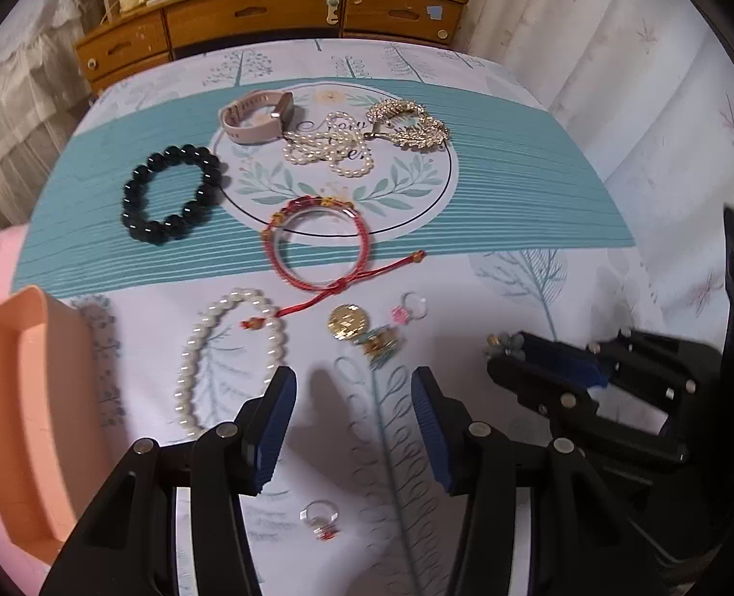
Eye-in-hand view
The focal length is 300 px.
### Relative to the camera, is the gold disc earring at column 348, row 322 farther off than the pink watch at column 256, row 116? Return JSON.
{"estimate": false}

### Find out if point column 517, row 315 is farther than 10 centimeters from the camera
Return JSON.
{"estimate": true}

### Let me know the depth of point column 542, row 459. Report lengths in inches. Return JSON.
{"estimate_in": 2.5}

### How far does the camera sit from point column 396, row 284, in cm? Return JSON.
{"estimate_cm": 17.0}

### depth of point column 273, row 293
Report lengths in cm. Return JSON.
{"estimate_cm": 15.7}

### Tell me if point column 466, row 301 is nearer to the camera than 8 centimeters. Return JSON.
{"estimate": false}

